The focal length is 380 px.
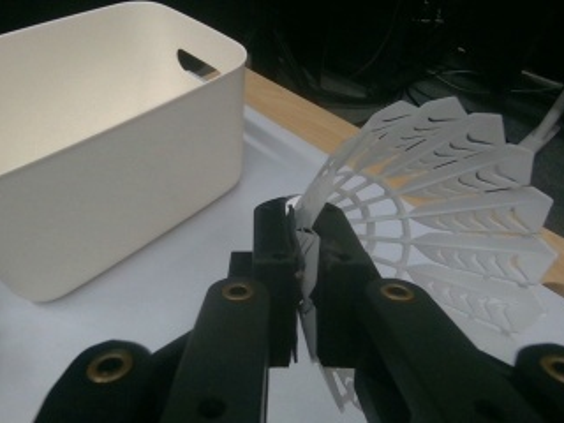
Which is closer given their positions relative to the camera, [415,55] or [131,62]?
[131,62]

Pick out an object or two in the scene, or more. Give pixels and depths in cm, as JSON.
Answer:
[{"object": "white plastic shuttlecock", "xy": [450, 201], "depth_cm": 16.1}]

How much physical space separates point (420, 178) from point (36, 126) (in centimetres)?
38.8

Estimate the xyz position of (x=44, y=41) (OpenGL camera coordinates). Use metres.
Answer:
(-0.224, 0.161, -0.345)

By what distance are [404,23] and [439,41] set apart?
1.643 ft

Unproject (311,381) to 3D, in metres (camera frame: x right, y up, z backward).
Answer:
(0.021, -0.128, -0.290)

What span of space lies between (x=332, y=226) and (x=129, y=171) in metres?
0.222

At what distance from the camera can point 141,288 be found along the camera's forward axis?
33.0 centimetres

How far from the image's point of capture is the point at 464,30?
1.824m

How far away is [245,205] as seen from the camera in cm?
40.4

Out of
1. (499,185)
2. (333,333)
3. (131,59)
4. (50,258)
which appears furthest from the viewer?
(131,59)

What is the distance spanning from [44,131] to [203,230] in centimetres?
20.2

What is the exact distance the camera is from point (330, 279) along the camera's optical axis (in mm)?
78

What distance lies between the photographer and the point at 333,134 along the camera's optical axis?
529 mm

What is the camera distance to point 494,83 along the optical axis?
1680 mm

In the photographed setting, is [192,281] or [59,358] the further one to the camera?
[192,281]

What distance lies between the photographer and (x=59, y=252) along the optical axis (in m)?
0.276

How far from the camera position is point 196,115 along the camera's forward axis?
29.7 centimetres
